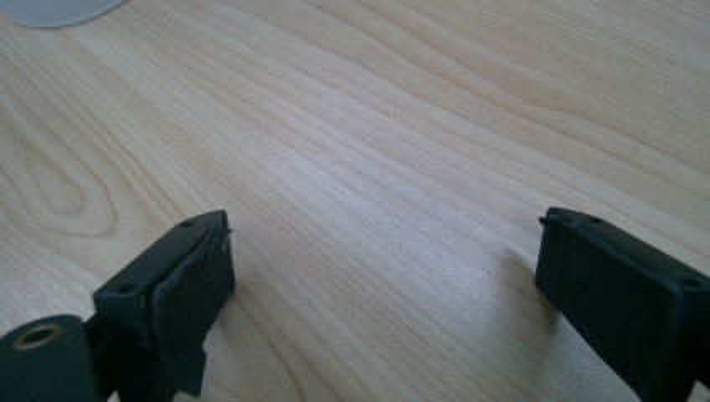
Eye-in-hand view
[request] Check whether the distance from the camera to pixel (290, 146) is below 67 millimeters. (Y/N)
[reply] N.
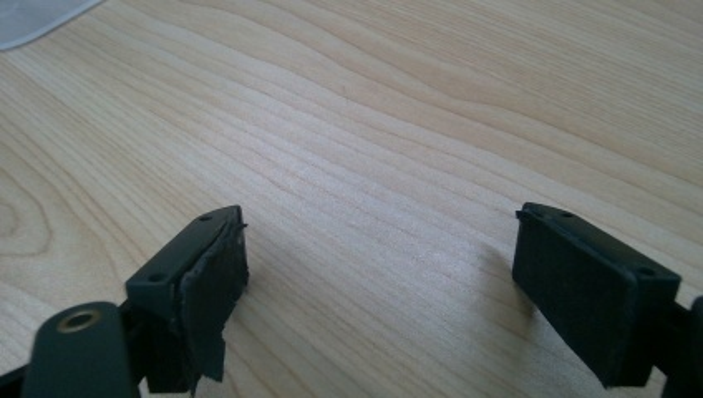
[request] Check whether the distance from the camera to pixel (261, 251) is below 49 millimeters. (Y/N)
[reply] N.
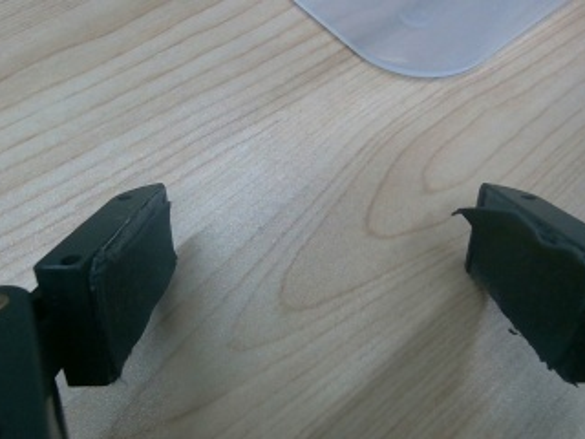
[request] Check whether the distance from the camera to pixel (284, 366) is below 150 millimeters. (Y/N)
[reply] Y.
